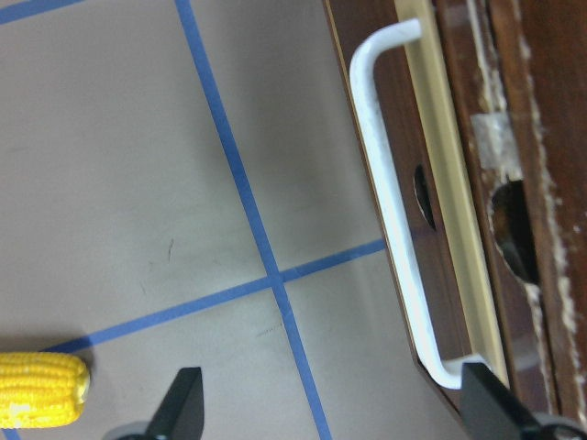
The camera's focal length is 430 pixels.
The range from the camera to the point at (280, 58) is 31.6 cm.
The picture puts the point at (57, 231) at a depth of 32.0 cm.
Of the point at (477, 253) and the point at (5, 335), nearest the camera position is the point at (477, 253).
From where the picture was taken, the point at (336, 212) is about 34.4 cm away.
Measured from the camera, the point at (7, 237) is 31.7 cm away.
The vector from the point at (57, 231) to the point at (280, 58) has a length of 21.2 cm.
The point at (163, 175) lies at roughly 32.2 cm from the camera.
Measured point to point, the point at (5, 335) and the point at (477, 253) are 34.7 cm apart.
